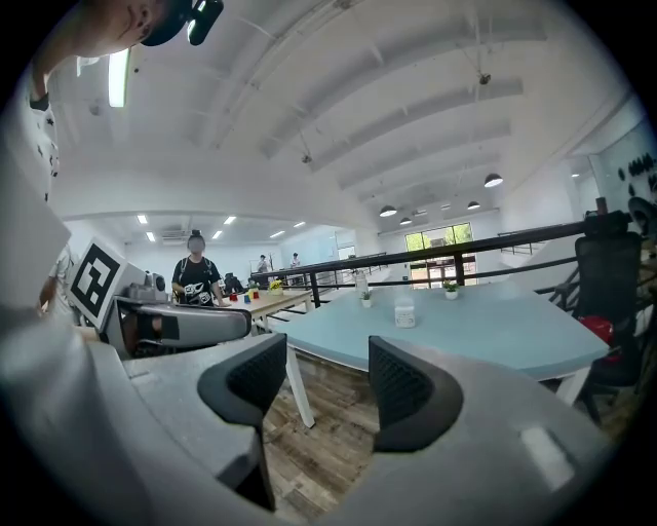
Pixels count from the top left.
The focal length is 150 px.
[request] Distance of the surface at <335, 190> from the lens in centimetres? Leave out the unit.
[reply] 499
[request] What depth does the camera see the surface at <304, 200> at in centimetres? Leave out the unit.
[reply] 392
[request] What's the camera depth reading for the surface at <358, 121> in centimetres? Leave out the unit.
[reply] 262
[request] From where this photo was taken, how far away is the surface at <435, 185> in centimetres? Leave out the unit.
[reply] 494
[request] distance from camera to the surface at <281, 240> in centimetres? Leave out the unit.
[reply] 713
